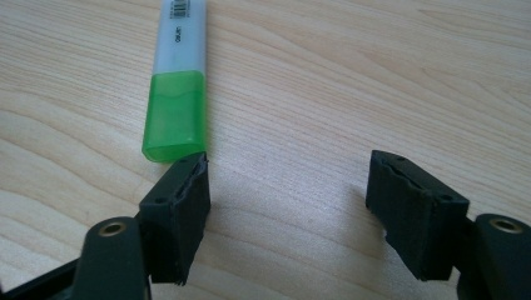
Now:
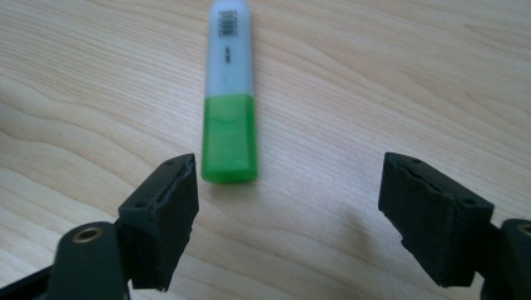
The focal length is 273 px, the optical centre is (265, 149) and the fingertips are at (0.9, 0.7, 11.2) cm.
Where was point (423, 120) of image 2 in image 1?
[381, 95]
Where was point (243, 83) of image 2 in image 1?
[193, 60]
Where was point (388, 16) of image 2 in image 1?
[345, 3]
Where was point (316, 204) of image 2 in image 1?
[270, 180]
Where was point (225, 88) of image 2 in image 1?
[174, 65]
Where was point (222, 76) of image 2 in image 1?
[171, 55]
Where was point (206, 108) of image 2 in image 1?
[152, 84]
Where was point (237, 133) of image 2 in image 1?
[183, 107]
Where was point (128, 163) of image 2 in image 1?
[67, 148]
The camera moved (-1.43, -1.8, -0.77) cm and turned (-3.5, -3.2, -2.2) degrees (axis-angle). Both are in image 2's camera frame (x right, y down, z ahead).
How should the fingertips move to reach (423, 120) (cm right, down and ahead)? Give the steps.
Same point in image 1: (381, 95)
Lens distortion: small
Without the rotation = (381, 95) rotated by (3.5, 3.2, 2.2) degrees = (404, 81)
Disparity in y = 81 − 120 = -39 px
Pixels from centre = 81 − 149 = -68 px
Depth = (focal length × move down − pixels from centre × move ahead) ÷ disparity = (273 × (-1.8) − (-68) × (-0.77)) ÷ (-39) = (-491.4 − 52.36) ÷ (-39) = -543.76 ÷ (-39) = 13.9 cm
Right of the camera ≈ 8.2 cm
Down from the camera ≈ -1.5 cm
From the fingertips = (right, down, depth) − fingertips = (8.2, -1.5, 13.9) − (0.9, 0.7, 11.2) = (7.3, -2.2, 2.7) cm
Would closing now pinch that exact spot? no
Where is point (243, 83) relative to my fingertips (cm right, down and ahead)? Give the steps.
Same point in image 1: (193, 60)
Lens distortion: small
Without the rotation = (193, 60) rotated by (3.5, 3.2, 2.2) degrees = (211, 40)
Disparity in y = 40 − 83 = -43 px
Pixels from centre = 40 − 149 = -109 px
Depth = (focal length × move down − pixels from centre × move ahead) ÷ disparity = (273 × (-1.8) − (-109) × (-0.77)) ÷ (-43) = (-491.4 − 83.93) ÷ (-43) = -575.33 ÷ (-43) = 13.4 cm
Right of the camera = (x − centre x) × depth ÷ focal length = (243 − 265) × 13.4 ÷ 273 = -1.1 cm
Down from the camera = (y − centre y) × depth ÷ focal length = (83 − 149) × 13.4 ÷ 273 = -3.2 cm
From the fingertips = (right, down, depth) − fingertips = (-1.1, -3.2, 13.4) − (0.9, 0.7, 11.2) = (-2.0, -3.9, 2.2) cm
Would closing now pinch that exact spot? no
